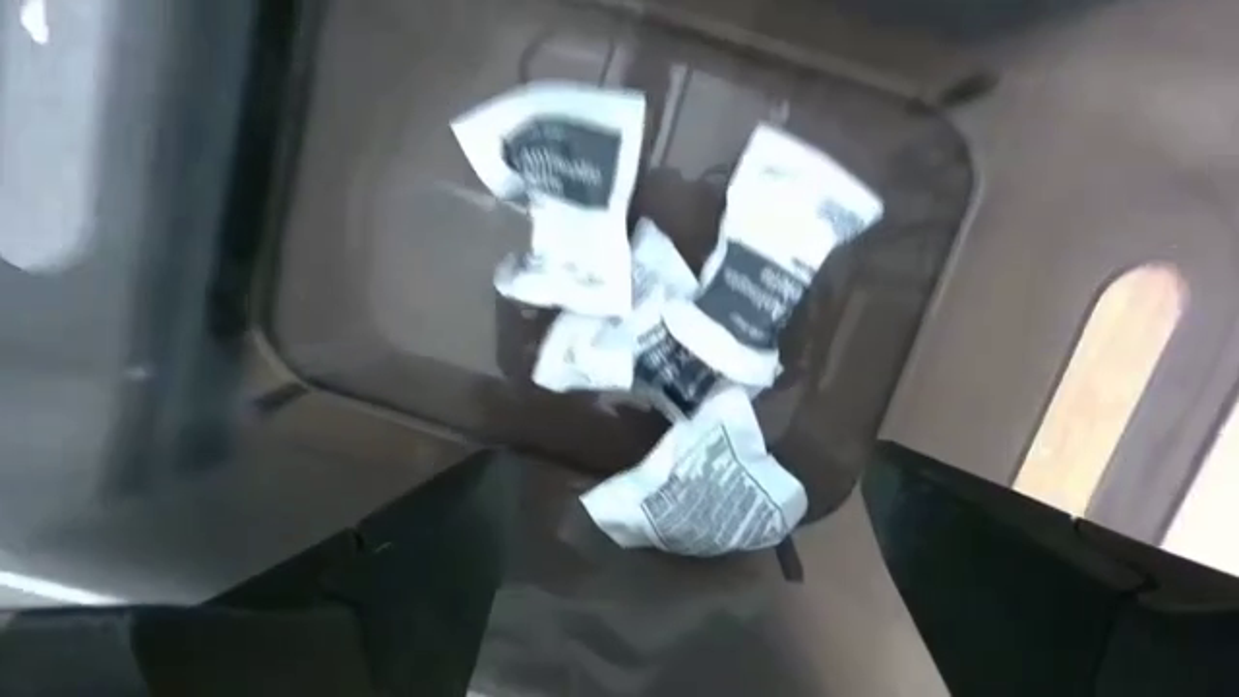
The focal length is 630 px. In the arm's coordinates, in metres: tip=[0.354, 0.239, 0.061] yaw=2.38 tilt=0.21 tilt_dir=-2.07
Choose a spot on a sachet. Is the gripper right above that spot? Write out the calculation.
Sachet: at (692, 483)
Spot straight below the gripper: (676, 403)
Offset right in the picture ≈ 0.004 m
Offset up in the picture ≈ -0.016 m
Picture right, in the arm's axes = (cos(yaw), sin(yaw)) = (cos(2.38), sin(2.38)) = (-0.724, 0.690)
Picture up, in the arm's axes = (-sin(yaw), cos(yaw)) = (-0.690, -0.724)
Move = offset right × picture right + offset up × picture up = 0.004 × (-0.724, 0.690) + (-0.016) × (-0.690, -0.724) = (0.008, 0.014) m
Goal = tip + move = (0.354, 0.239) + (0.008, 0.014) = (0.362, 0.253) m
Distance to move = √(0.008² + 0.014²) = 0.016 m
Lined up (within 0.02 m)? 0.016 < 0.02, so yes
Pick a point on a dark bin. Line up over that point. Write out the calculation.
Dark bin: at (910, 213)
Spot straight below the gripper: (676, 403)
Offset right in the picture ≈ 0.059 m
Offset up in the picture ≈ 0.047 m
Picture right, in the arm's axes = (cos(yaw), sin(yaw)) = (cos(2.38), sin(2.38)) = (-0.724, 0.690)
Picture up, in the arm's axes = (-sin(yaw), cos(yaw)) = (-0.690, -0.724)
Move = offset right × picture right + offset up × picture up = 0.059 × (-0.724, 0.690) + 0.047 × (-0.690, -0.724) = (-0.075, 0.007) m
Goal = tip + move = (0.354, 0.239) + (-0.075, 0.007) = (0.279, 0.246) m
Distance to move = √((-0.075)² + 0.007²) = 0.075 m
Lined up before the move (within 0.02 m)? 0.075 ≥ 0.02, so no
